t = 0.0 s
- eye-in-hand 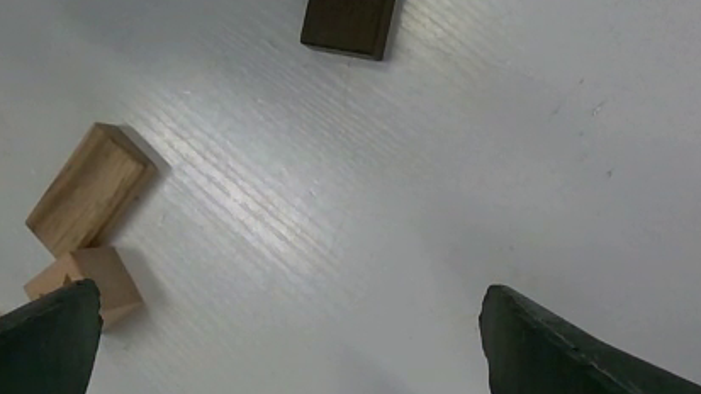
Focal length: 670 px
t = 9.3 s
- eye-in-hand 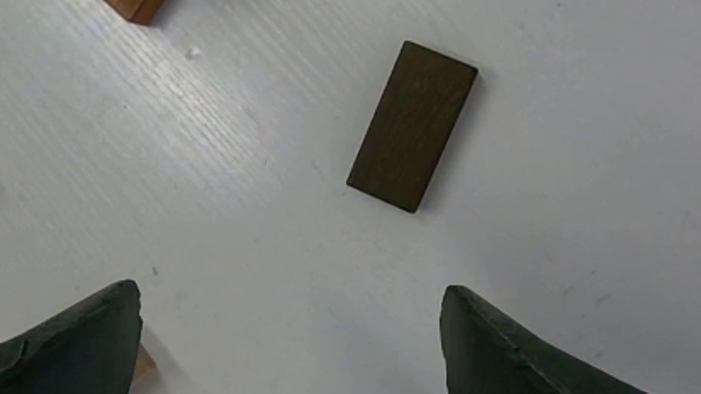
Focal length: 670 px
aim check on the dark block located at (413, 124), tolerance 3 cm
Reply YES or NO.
NO
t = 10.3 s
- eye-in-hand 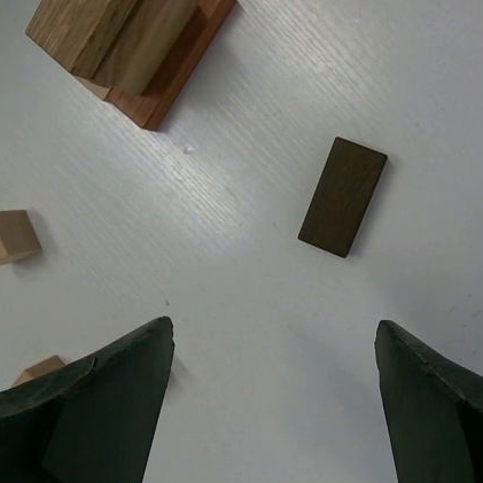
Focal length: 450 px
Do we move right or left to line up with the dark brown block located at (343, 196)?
right
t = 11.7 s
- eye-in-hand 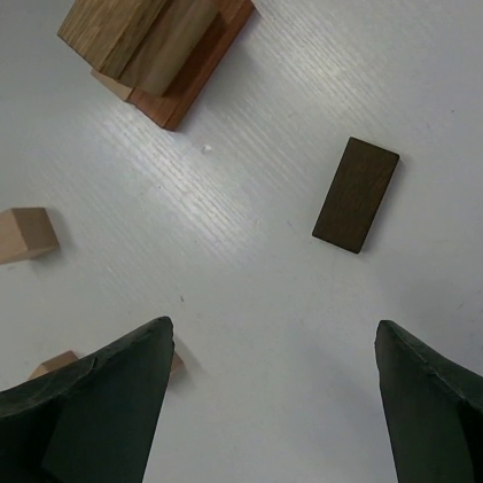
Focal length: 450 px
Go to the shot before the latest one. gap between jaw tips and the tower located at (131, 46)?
roughly 16.3 cm
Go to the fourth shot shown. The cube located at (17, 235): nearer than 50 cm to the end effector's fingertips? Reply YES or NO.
YES
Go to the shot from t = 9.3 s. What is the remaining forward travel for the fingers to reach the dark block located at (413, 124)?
roughly 10.7 cm
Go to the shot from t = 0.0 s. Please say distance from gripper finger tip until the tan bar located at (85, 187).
roughly 16.7 cm
